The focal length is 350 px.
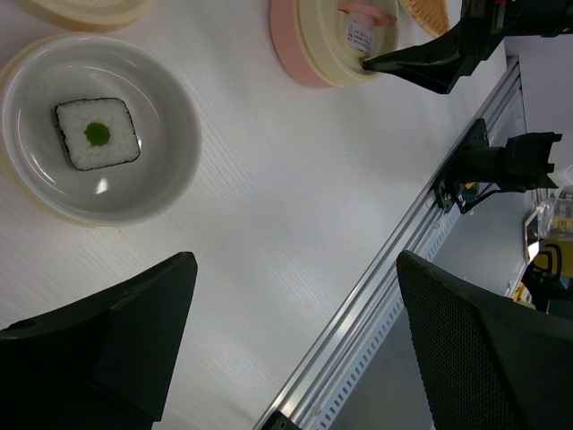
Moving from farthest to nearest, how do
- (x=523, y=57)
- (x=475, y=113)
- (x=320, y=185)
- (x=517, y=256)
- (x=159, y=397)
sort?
(x=517, y=256) > (x=523, y=57) > (x=475, y=113) > (x=320, y=185) > (x=159, y=397)

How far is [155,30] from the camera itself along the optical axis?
0.854 feet

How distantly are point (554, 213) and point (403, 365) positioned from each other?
0.783 metres

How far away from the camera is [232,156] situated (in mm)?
321

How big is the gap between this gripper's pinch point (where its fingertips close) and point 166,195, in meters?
0.130

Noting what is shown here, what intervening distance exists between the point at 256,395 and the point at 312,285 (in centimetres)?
13.8

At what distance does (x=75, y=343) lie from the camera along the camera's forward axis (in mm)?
71

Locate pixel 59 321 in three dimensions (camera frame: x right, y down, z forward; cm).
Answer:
(-5.1, 2.3, 7.6)

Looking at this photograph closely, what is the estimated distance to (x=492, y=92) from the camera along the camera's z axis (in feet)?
2.261

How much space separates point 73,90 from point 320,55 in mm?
190

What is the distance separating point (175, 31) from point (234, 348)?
294 mm

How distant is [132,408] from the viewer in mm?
95

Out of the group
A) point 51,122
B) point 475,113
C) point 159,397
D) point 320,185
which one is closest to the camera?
point 159,397

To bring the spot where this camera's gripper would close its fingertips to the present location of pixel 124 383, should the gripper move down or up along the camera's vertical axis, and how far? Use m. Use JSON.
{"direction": "down", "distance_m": 0.025}

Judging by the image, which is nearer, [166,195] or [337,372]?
[166,195]

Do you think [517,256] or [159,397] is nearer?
[159,397]

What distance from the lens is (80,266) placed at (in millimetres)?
252

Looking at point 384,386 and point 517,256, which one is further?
point 517,256

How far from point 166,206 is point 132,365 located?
15.2cm

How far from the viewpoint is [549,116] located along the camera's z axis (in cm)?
78.4

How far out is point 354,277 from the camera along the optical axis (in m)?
0.474

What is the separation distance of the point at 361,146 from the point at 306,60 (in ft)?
0.524

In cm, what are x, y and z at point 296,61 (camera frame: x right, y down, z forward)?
(0.5, -14.2, 32.2)

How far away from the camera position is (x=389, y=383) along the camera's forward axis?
1.905 feet

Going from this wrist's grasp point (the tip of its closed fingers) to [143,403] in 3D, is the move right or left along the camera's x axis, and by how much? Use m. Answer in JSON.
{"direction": "left", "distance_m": 0.044}

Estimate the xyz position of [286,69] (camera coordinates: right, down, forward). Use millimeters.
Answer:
(-5, -145, 345)

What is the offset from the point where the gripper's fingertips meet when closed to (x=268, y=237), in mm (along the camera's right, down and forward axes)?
(-25, 4, 215)
